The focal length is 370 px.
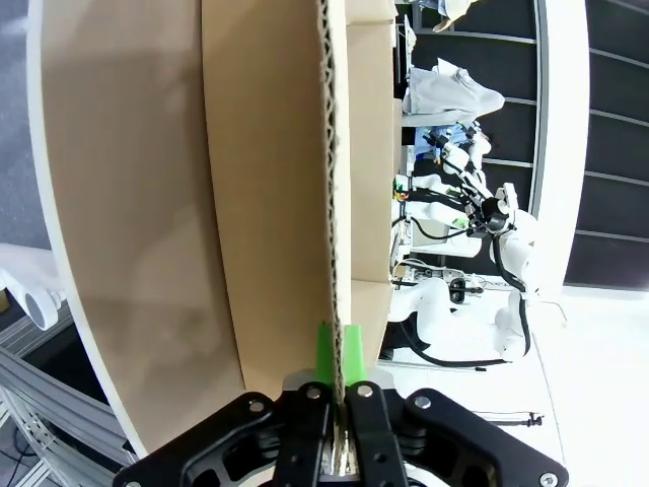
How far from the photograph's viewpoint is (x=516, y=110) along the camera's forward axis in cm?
416.8

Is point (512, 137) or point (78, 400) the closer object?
point (78, 400)

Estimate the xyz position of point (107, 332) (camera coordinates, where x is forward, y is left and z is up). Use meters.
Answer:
(0.159, 0.108, -0.042)

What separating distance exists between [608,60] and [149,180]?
5.574 meters

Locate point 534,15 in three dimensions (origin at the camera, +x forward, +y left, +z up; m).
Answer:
(3.562, -2.772, 3.069)

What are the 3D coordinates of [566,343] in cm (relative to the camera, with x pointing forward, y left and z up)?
(379.0, -302.1, -117.6)

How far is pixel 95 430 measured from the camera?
0.437 meters

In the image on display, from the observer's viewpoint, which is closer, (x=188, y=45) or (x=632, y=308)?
(x=188, y=45)

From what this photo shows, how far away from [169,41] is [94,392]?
20.84 inches

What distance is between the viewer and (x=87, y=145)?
0.453 ft

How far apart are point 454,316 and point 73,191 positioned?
1.247 m

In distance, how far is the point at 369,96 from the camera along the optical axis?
46.5cm

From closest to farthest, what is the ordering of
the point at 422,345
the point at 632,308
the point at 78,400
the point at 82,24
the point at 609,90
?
the point at 82,24 → the point at 78,400 → the point at 422,345 → the point at 609,90 → the point at 632,308

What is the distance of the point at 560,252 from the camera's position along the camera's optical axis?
14.702ft

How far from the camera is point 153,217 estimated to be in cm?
18.8

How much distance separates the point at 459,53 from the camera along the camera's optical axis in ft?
13.536

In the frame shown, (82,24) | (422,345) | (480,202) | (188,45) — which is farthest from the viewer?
(422,345)

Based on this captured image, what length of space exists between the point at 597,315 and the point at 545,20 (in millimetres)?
4050

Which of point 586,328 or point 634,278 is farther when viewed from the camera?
point 634,278

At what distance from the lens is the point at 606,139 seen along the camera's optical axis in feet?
12.284

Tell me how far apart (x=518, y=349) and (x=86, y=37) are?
137.4 cm

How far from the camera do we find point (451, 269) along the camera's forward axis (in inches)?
196.73

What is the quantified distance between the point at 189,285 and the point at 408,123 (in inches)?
124.58
